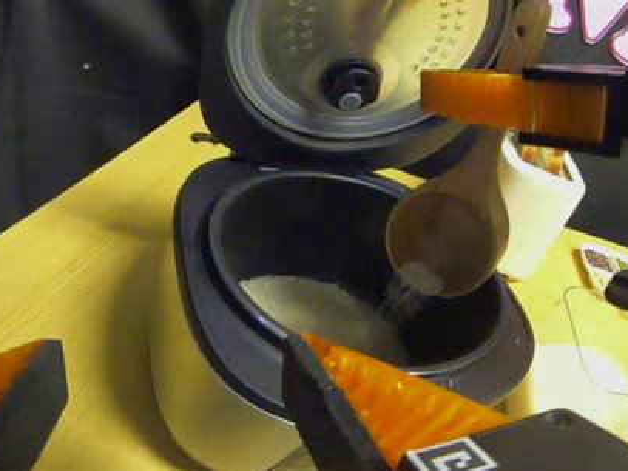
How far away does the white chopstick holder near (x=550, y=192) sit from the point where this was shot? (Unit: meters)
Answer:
0.550
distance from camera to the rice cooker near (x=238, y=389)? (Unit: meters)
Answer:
0.213
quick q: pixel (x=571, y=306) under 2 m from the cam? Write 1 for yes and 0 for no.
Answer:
1
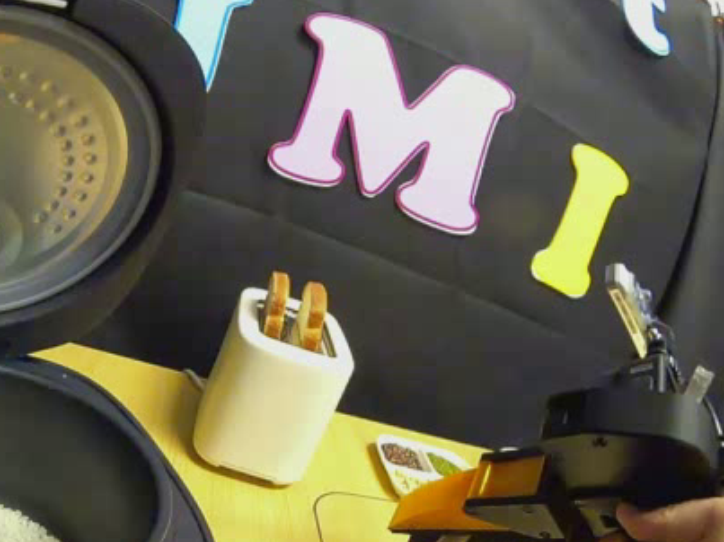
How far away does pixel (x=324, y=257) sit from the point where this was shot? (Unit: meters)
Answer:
0.832
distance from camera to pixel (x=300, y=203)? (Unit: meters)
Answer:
0.810
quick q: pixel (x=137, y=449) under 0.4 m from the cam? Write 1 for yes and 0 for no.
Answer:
1
